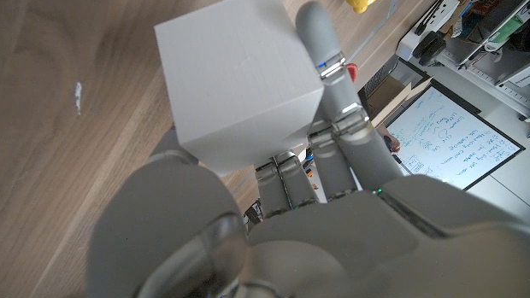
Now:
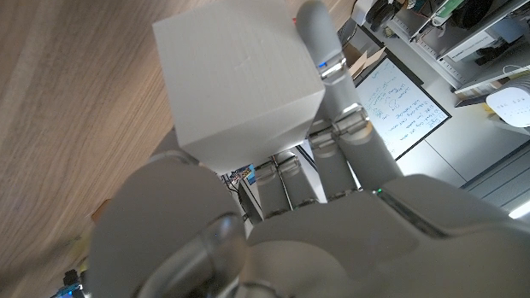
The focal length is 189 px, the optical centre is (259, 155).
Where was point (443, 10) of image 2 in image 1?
[497, 35]
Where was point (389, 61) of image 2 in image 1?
[434, 90]
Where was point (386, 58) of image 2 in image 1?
[431, 87]
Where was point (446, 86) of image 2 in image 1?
[512, 114]
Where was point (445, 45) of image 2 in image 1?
[505, 70]
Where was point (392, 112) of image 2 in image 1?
[444, 143]
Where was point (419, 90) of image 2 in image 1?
[476, 118]
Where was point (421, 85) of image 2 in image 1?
[479, 114]
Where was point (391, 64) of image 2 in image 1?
[438, 93]
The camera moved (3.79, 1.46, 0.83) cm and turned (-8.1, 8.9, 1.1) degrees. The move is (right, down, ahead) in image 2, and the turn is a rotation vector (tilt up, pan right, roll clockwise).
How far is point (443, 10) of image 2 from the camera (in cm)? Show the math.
In image 1: (497, 35)
Lens distortion: small, but non-square pixels can throw off triangulation
Depth by eye: about 140.3 cm
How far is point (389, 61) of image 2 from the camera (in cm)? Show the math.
In image 1: (434, 90)
Lens distortion: small, but non-square pixels can throw off triangulation
Depth by eye: about 186.7 cm
